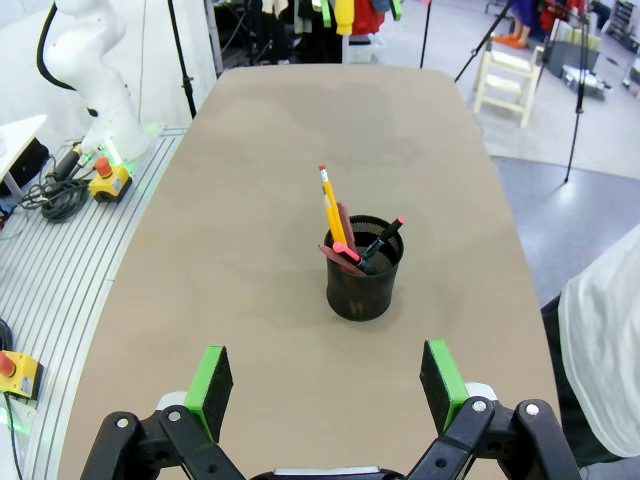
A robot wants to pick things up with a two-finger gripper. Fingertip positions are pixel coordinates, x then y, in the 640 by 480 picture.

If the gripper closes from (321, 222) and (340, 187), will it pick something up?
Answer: No

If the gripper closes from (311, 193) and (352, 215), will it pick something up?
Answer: Yes

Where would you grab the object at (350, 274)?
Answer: [[325, 240], [406, 232]]

